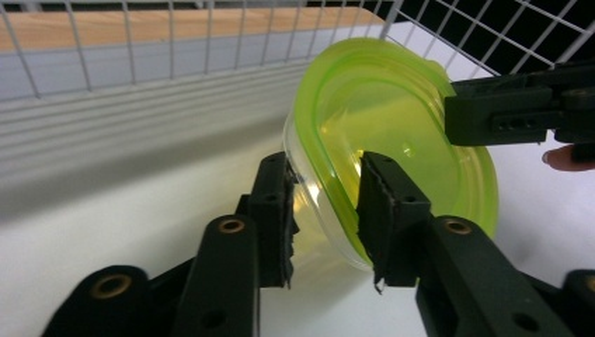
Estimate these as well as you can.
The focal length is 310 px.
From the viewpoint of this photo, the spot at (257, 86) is twenty-four centimetres away.
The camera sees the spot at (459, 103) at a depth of thirteen centimetres.
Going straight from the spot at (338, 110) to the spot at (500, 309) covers eleven centimetres.
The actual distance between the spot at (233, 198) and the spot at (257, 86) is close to eleven centimetres.
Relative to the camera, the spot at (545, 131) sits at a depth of twelve centimetres.
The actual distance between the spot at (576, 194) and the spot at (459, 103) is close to twenty-five centimetres.
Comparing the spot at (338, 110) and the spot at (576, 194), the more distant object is the spot at (576, 194).
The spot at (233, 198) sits sixteen centimetres from the camera.
